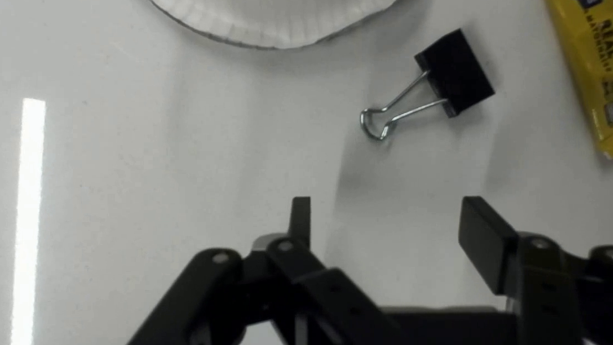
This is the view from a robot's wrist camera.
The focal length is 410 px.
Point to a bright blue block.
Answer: No bright blue block in view.
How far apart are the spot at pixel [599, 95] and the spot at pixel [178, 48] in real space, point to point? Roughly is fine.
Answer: 190 millimeters.
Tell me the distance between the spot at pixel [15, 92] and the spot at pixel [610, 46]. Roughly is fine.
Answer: 262 millimeters.
